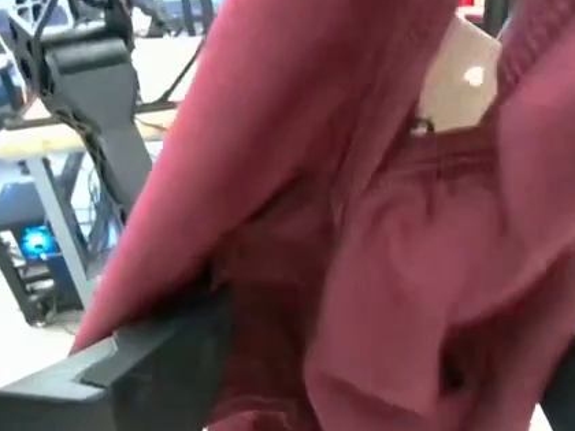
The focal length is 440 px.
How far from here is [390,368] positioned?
82 mm

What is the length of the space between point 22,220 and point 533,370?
204.1 cm

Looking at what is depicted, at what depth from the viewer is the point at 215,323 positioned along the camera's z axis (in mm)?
94

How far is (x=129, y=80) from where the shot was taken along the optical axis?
421 millimetres

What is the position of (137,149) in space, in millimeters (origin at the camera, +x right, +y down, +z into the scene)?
(-140, -62, 434)

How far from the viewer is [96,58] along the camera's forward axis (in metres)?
0.396

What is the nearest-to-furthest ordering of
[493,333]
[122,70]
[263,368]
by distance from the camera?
[493,333]
[263,368]
[122,70]

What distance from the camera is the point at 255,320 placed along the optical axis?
0.101 m

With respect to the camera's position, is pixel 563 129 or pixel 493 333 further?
pixel 493 333

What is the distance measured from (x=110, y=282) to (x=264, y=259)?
29 millimetres

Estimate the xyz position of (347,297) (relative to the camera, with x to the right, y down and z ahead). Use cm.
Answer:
(1.1, 1.6, 8.3)

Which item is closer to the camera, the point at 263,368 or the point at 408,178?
the point at 408,178

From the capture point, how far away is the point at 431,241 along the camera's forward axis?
0.074m

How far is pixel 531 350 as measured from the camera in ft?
0.251

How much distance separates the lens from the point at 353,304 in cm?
8.3

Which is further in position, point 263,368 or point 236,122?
point 263,368

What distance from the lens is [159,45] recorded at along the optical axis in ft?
5.827

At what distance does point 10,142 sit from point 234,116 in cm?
171.9

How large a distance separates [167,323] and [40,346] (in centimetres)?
206.4

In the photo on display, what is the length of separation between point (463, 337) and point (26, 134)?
175.2 centimetres

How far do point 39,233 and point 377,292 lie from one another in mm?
2013

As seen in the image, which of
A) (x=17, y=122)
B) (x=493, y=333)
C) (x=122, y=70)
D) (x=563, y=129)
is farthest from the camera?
(x=17, y=122)

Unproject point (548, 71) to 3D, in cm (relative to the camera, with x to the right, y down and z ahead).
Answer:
(3.6, -2.0, 5.8)
